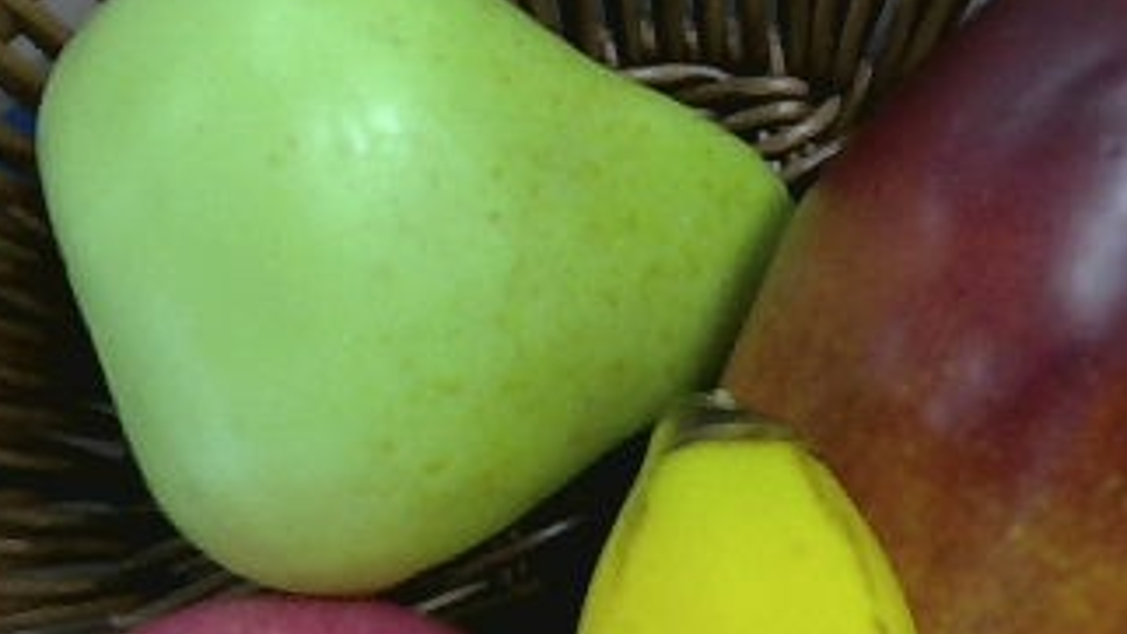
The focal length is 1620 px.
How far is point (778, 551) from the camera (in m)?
0.141
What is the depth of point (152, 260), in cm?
17.1
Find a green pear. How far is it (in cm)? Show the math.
Location: (404, 257)
Edge pixels: (47, 91), (624, 436)
Apparent span = √((624 − 47)² + (436 − 91)²) = 672 px
Real span ≈ 7.5 cm
Depth = focal length × real span / apparent span = 1620 × 7.5 / 672 = 18.1 cm
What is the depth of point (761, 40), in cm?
22.6
